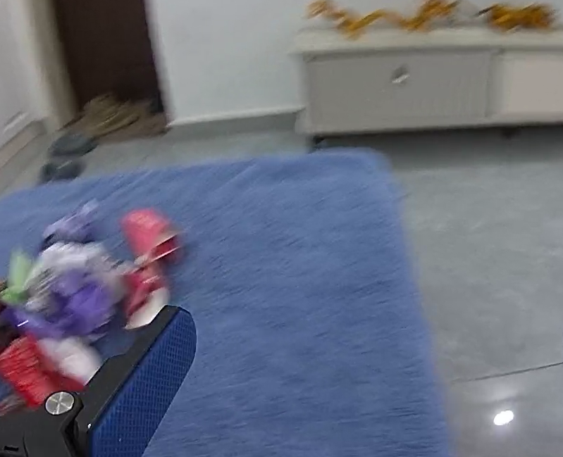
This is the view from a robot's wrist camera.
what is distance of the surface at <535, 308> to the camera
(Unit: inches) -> About 32 in
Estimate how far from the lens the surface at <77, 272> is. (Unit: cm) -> About 30 cm
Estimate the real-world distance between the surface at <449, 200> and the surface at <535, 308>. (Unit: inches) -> About 18 in
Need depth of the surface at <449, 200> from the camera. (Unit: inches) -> About 46 in
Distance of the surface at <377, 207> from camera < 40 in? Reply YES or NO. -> YES
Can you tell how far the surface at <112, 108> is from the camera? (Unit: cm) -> About 226 cm
